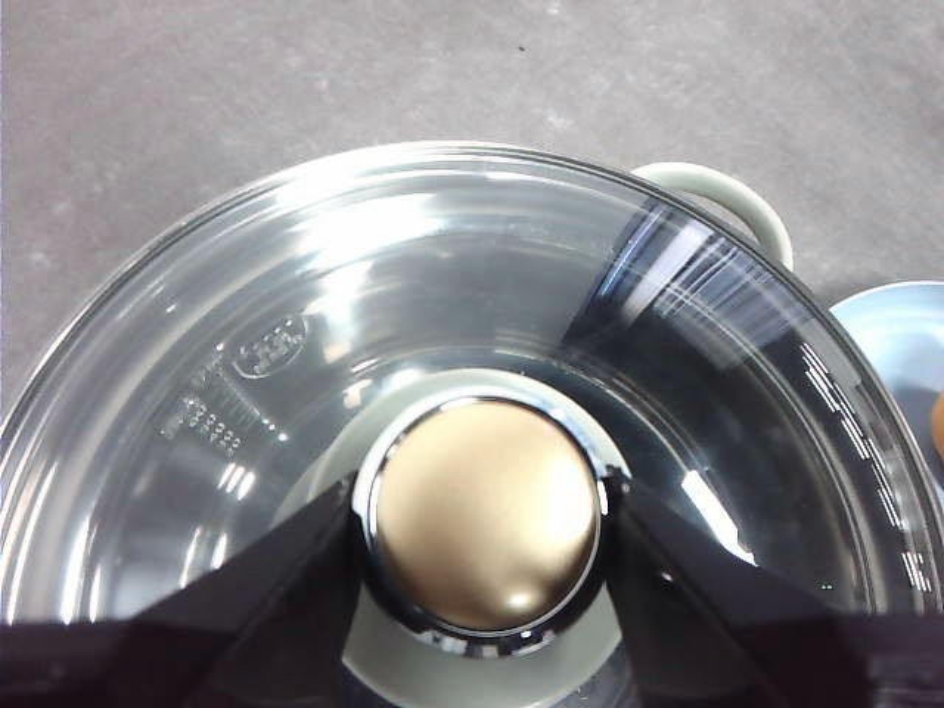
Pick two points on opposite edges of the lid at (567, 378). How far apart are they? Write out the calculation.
Actual span ≈ 22.5 cm
Opposite edges: (30, 385), (872, 375)
Span in the image = √((872 − 30)² + (385 − 375)²) = 842 px
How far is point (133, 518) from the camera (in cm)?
18.1
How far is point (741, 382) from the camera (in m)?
0.207
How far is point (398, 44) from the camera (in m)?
0.420
